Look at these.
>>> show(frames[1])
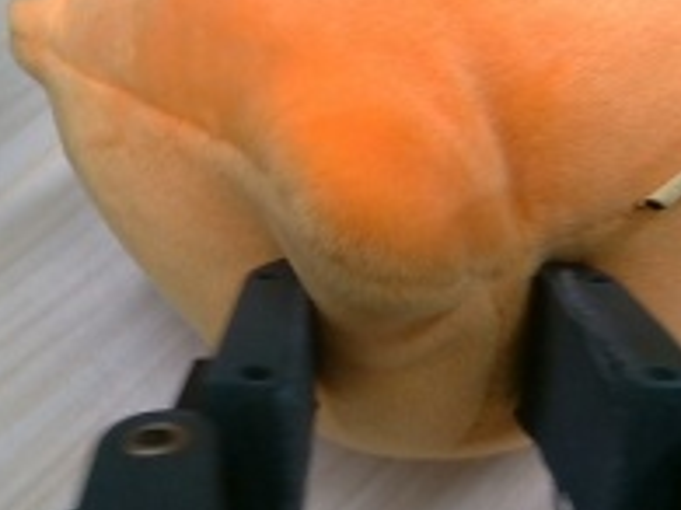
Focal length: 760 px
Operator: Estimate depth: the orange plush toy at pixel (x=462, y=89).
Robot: 8.6 cm
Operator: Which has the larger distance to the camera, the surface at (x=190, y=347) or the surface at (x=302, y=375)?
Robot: the surface at (x=190, y=347)
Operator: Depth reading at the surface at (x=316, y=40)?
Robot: 8.7 cm
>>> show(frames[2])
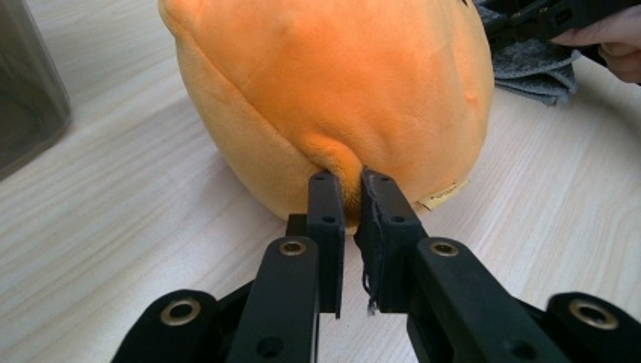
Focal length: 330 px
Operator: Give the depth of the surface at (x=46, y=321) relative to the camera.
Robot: 13.0 cm
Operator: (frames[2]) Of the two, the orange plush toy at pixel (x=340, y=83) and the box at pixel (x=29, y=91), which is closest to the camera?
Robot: the orange plush toy
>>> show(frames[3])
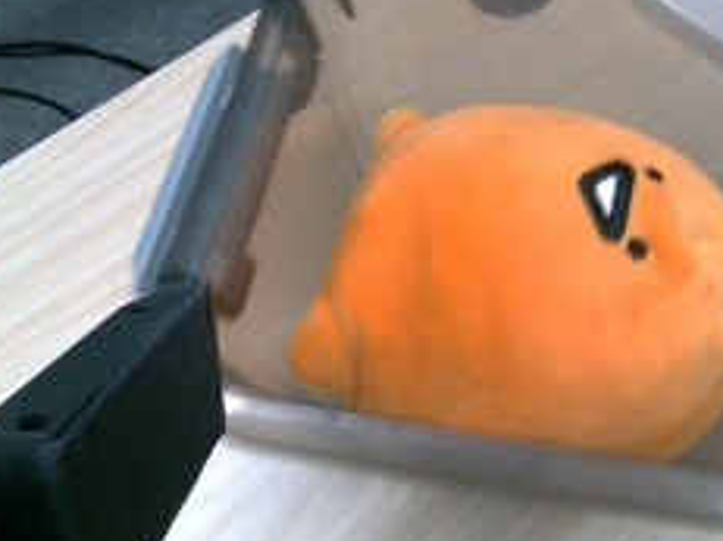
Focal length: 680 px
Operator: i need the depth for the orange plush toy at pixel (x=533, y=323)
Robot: 16.9 cm
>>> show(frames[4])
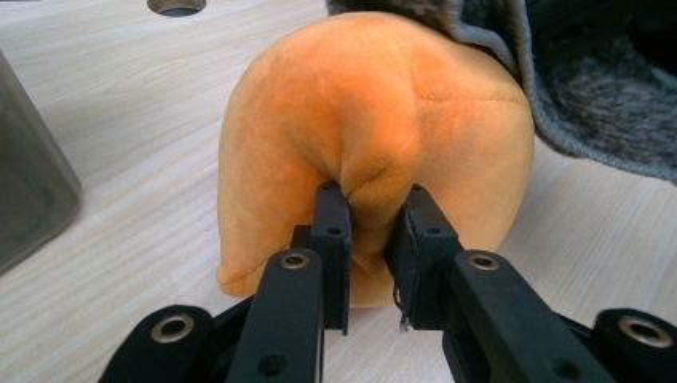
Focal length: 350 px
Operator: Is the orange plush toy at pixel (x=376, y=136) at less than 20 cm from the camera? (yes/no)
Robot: yes
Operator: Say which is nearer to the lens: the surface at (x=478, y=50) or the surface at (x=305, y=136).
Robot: the surface at (x=305, y=136)
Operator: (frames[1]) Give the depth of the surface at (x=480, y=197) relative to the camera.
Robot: 8.5 cm
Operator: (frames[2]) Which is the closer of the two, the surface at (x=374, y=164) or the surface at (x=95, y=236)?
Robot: the surface at (x=374, y=164)
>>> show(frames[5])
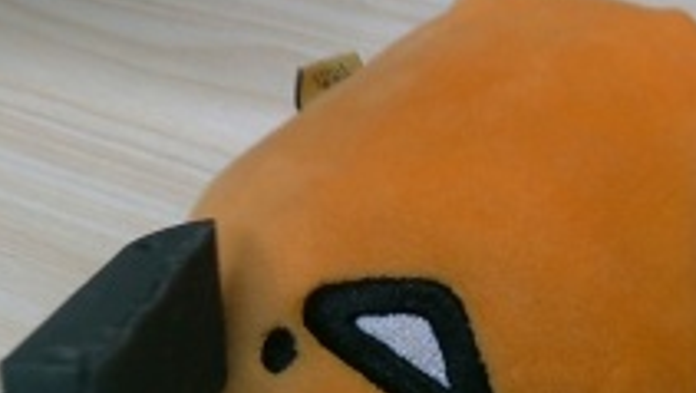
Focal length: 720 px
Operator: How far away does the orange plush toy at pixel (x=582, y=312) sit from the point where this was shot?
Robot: 8.5 cm
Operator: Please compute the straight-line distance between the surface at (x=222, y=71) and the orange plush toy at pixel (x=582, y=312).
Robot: 17.3 cm
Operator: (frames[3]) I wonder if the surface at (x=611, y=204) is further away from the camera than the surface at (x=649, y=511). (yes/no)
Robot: no
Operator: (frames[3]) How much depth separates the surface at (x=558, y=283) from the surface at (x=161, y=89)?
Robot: 21.3 cm
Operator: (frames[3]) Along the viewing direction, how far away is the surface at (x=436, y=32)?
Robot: 36.3 cm
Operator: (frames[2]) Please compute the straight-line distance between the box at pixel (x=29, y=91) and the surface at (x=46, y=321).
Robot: 10.0 cm
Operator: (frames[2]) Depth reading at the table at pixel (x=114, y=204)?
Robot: 16.0 cm
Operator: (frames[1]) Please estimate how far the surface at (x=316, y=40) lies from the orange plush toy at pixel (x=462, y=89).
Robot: 1.8 cm
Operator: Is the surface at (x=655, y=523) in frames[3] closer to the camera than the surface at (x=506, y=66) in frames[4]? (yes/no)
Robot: no
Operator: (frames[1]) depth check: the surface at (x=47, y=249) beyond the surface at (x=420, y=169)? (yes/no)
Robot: yes
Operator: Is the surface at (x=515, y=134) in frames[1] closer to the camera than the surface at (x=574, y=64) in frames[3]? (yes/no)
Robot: yes
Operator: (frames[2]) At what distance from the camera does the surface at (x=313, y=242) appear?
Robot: 7.1 cm
